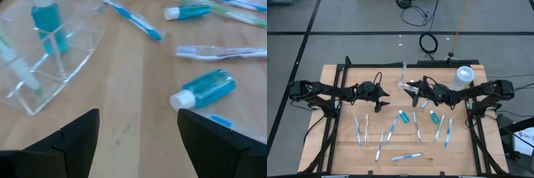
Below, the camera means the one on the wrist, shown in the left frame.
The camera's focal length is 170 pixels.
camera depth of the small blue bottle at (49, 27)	21.9 centimeters
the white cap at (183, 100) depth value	19.6 centimeters
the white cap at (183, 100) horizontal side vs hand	right
